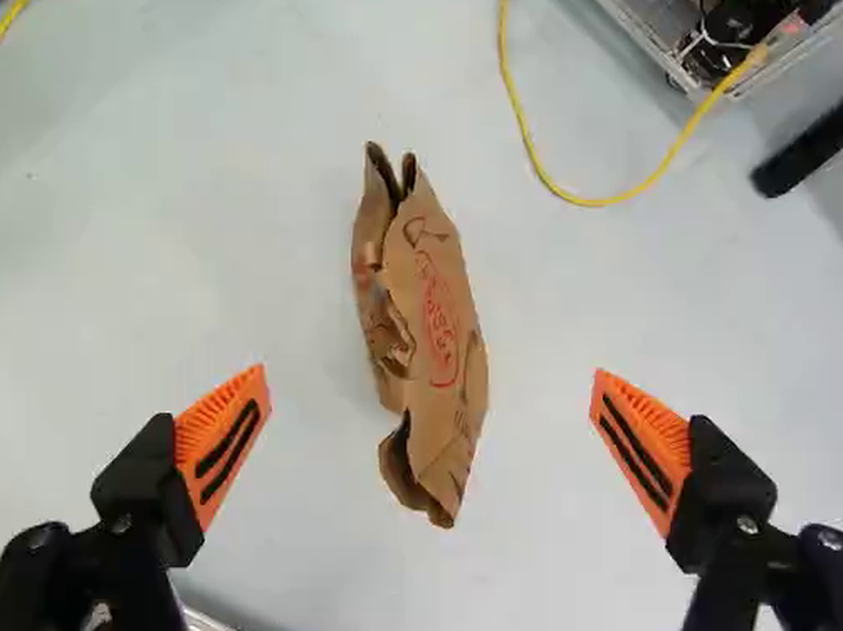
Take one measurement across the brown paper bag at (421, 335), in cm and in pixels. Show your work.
Physical span ≈ 32.9 cm
Endpoints: (400, 181), (449, 525)
Apparent span = √((449 - 400)² + (525 - 181)²) = 347 px
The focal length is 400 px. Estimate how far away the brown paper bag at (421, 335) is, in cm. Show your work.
Distance = focal length · physical span / apparent span = 400 · 32.9 / 347 = 37.9 cm
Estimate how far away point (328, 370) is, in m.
0.684
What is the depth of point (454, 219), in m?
0.720
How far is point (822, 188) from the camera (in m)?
0.788
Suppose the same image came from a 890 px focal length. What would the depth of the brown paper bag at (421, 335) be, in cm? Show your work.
Distance = focal length · physical span / apparent span = 890 · 32.9 / 347 = 84.4 cm
